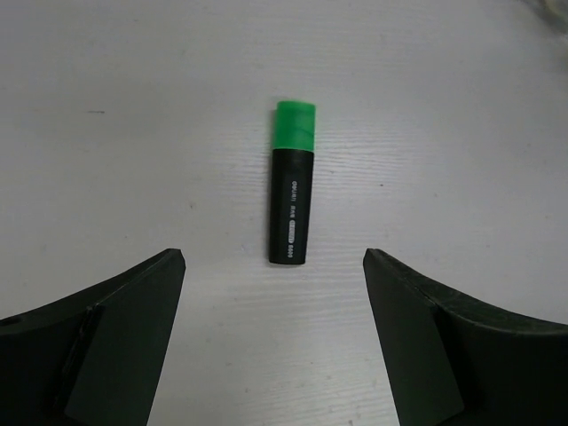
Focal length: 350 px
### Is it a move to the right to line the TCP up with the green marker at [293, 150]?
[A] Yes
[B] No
[A]

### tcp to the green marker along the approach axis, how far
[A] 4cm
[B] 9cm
[B]

